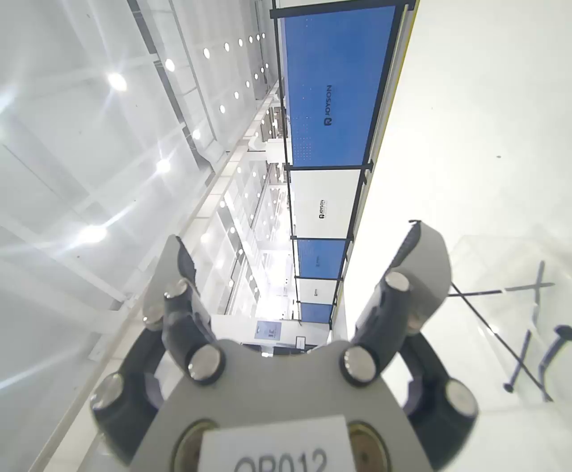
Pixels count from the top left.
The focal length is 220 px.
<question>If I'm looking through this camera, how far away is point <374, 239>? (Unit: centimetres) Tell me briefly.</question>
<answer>49.0 centimeters or so.</answer>
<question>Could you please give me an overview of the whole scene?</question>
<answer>The view appears turned on its side, with a grey and black gripper at the bottom and a plain white surface on the right. A row of blue and white panels in dark frames runs through the middle. A high ceiling with many bright lights fills the left side.</answer>
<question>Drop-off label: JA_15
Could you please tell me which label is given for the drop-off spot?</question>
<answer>The drop-off label is JA_15.</answer>
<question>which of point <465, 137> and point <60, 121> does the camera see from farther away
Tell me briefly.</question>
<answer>Point <60, 121>, I'd say.</answer>
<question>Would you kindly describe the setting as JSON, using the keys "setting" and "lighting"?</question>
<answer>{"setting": "large indoor space", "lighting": "bright ceiling lights"}</answer>
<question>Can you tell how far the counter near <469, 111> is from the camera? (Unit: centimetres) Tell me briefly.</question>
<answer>About 19.4 centimeters.</answer>
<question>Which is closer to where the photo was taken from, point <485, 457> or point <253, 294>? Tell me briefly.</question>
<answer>Point <485, 457> sits closer.</answer>
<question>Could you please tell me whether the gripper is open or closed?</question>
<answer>It is open.</answer>
